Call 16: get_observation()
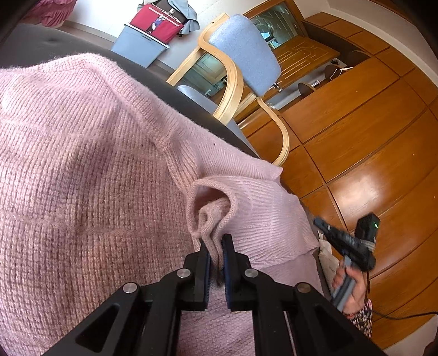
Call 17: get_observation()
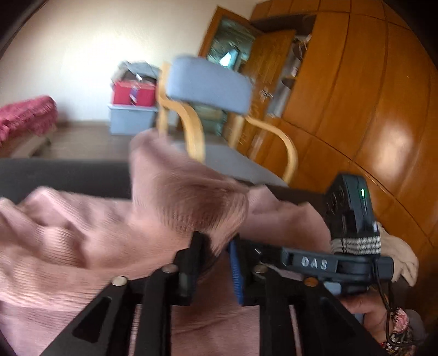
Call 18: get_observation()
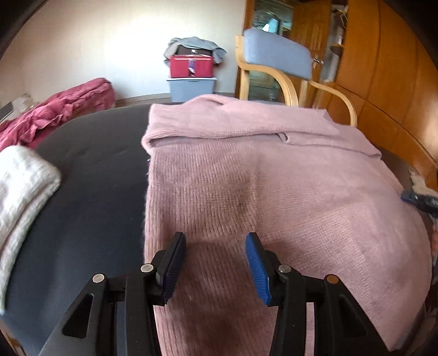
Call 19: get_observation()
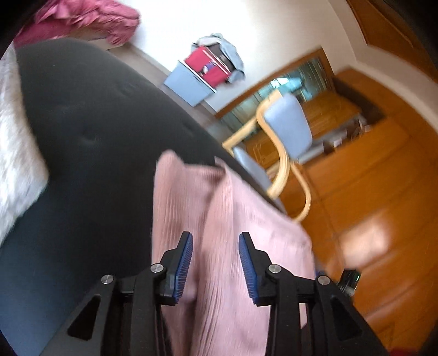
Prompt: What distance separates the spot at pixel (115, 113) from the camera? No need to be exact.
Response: 6 in.

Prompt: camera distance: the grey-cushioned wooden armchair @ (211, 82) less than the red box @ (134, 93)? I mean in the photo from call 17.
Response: Yes.

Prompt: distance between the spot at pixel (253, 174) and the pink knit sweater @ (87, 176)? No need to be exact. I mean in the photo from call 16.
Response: 8 in.

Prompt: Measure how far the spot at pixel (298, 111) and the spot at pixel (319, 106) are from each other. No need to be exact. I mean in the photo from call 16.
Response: 8 in.

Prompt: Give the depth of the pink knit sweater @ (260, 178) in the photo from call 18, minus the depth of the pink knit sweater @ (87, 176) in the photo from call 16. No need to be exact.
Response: 4 in.

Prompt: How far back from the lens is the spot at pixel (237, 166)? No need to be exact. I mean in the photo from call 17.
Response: 27 in.

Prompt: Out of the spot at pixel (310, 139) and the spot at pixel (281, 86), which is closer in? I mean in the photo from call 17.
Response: The spot at pixel (310, 139).

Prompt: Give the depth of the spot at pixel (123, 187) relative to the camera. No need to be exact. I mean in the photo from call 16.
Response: 4 in.

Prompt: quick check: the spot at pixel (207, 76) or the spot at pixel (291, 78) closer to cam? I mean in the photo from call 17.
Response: The spot at pixel (207, 76).

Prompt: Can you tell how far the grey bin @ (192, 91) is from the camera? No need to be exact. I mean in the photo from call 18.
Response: 71 in.

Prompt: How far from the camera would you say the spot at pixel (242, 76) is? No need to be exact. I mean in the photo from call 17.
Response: 28 in.

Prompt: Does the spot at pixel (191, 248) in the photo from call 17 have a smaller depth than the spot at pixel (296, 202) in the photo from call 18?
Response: Yes.

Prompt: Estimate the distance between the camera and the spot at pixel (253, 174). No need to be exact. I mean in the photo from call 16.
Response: 9 in.

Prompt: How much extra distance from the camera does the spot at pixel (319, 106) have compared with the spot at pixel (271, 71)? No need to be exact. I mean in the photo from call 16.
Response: 19 in.

